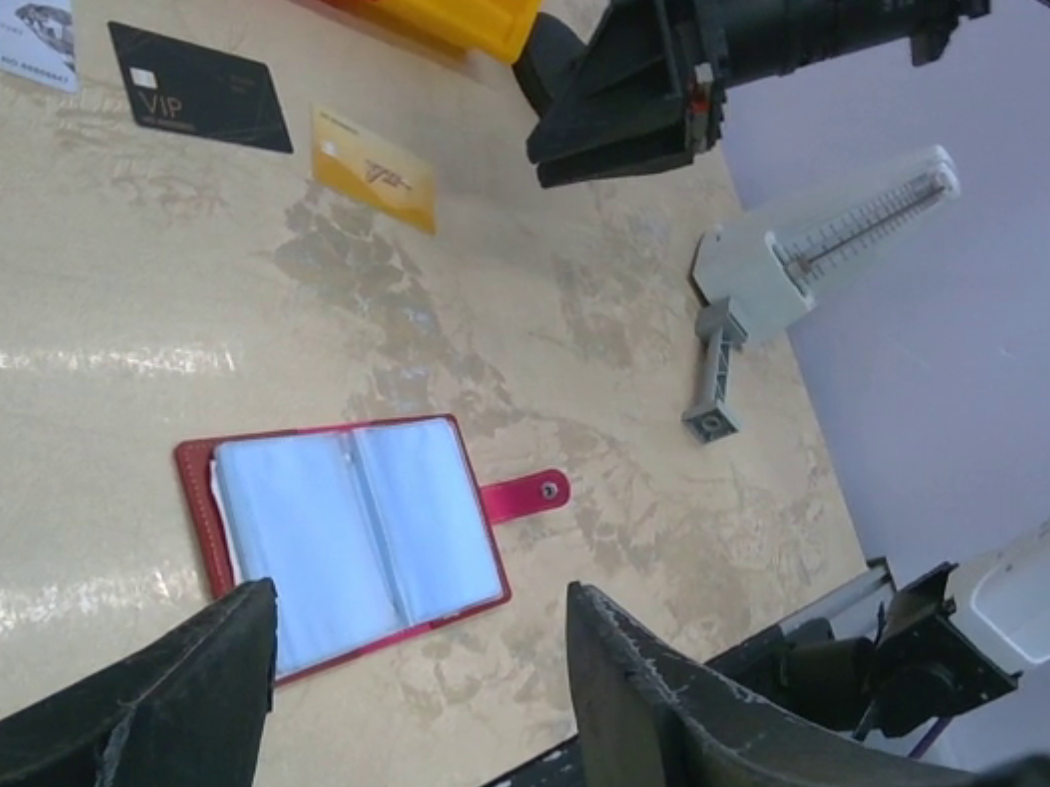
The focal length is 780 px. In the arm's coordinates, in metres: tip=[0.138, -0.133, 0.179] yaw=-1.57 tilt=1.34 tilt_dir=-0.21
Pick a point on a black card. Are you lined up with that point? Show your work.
Black card: at (190, 90)
Spot straight below the gripper: (110, 692)
Offset right in the picture ≈ -0.013 m (measured parallel to the ground, though from here the point appears right of the landing spot)
Offset up in the picture ≈ 0.275 m
Picture right, in the arm's axes = (cos(yaw), sin(yaw)) = (cos(-1.57), sin(-1.57)) = (0.001, -1.000)
Picture up, in the arm's axes = (-sin(yaw), cos(yaw)) = (1.000, 0.001)
Move = offset right × picture right + offset up × picture up = -0.013 × (0.001, -1.000) + 0.275 × (1.000, 0.001) = (0.275, 0.013) m
Goal = tip + move = (0.138, -0.133) + (0.275, 0.013) = (0.413, -0.120) m
Distance to move = √(0.275² + 0.013²) = 0.275 m
Lined up (within 0.02 m)? 0.275 ≥ 0.02, so no
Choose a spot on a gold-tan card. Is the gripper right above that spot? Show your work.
Gold-tan card: at (358, 162)
Spot straight below the gripper: (110, 692)
Offset right in the picture ≈ 0.082 m
Offset up in the picture ≈ 0.294 m
Picture right, in the arm's axes = (cos(yaw), sin(yaw)) = (cos(-1.57), sin(-1.57)) = (0.001, -1.000)
Picture up, in the arm's axes = (-sin(yaw), cos(yaw)) = (1.000, 0.001)
Move = offset right × picture right + offset up × picture up = 0.082 × (0.001, -1.000) + 0.294 × (1.000, 0.001) = (0.294, -0.082) m
Goal = tip + move = (0.138, -0.133) + (0.294, -0.082) = (0.432, -0.215) m
Distance to move = √(0.294² + (-0.082)²) = 0.305 m
Lined up (within 0.02 m)? 0.305 ≥ 0.02, so no
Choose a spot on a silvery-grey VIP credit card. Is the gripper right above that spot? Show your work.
Silvery-grey VIP credit card: at (12, 26)
Spot straight below the gripper: (110, 692)
Offset right in the picture ≈ -0.086 m
Offset up in the picture ≈ 0.255 m
Picture right, in the arm's axes = (cos(yaw), sin(yaw)) = (cos(-1.57), sin(-1.57)) = (0.001, -1.000)
Picture up, in the arm's axes = (-sin(yaw), cos(yaw)) = (1.000, 0.001)
Move = offset right × picture right + offset up × picture up = -0.086 × (0.001, -1.000) + 0.255 × (1.000, 0.001) = (0.255, 0.086) m
Goal = tip + move = (0.138, -0.133) + (0.255, 0.086) = (0.393, -0.047) m
Distance to move = √(0.255² + 0.086²) = 0.269 m
Lined up (within 0.02 m)? 0.269 ≥ 0.02, so no
